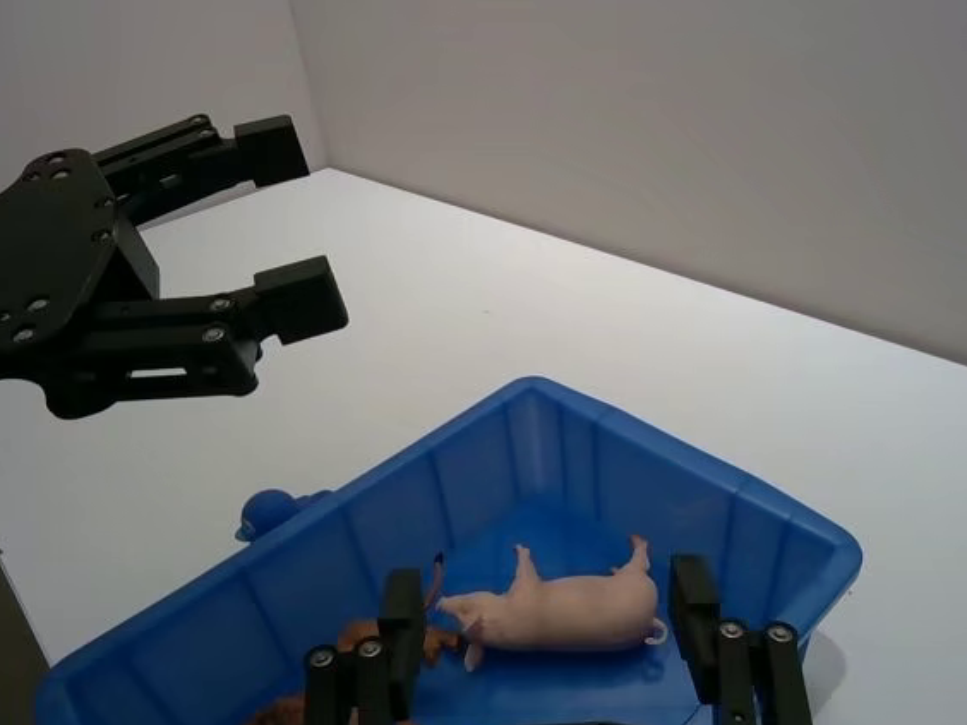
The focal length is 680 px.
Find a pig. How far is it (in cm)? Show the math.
Position in the image: (592, 612)
Edges: (449, 615), (654, 584)
Size in the image = sqrt((654 - 449)^2 + (615 - 584)^2) = 207 px
True size ≈ 8.9 cm
Depth = focal length * true size / size in the image = 680 * 8.9 / 207 = 29.2 cm
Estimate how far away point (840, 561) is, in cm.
24.1
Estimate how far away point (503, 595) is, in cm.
29.3
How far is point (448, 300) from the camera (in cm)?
56.7
